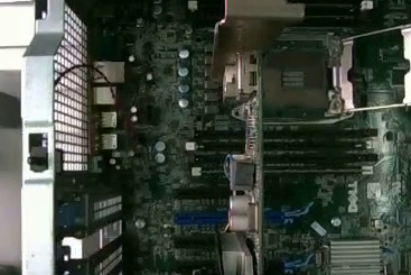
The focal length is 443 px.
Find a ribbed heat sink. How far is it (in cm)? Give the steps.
Location: (356, 265)
Edge pixels: (330, 267), (382, 267)
Size in the image = 382 − 330 = 52 px
True size ≈ 4.3 cm
Distance from the camera = focal length × true size ÷ size in the image = 443 × 4.3 ÷ 52 = 36.6 cm
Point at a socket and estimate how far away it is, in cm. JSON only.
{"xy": [303, 74], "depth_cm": 37.1}
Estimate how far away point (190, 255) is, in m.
0.37
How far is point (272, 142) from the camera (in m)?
0.37
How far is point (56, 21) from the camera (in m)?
0.24
